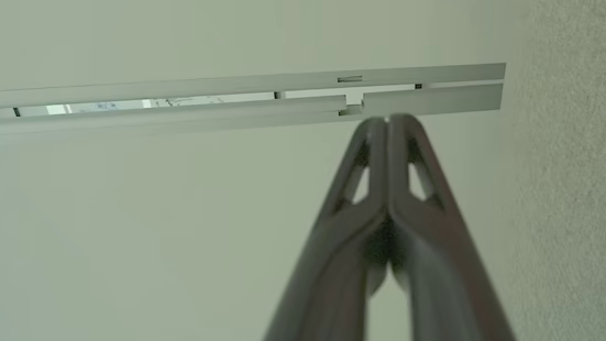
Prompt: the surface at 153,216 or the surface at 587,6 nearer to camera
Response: the surface at 587,6

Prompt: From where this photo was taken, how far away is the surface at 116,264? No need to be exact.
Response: 93 centimeters

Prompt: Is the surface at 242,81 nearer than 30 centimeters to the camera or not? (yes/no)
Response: no

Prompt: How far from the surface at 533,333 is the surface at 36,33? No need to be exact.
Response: 68 centimeters

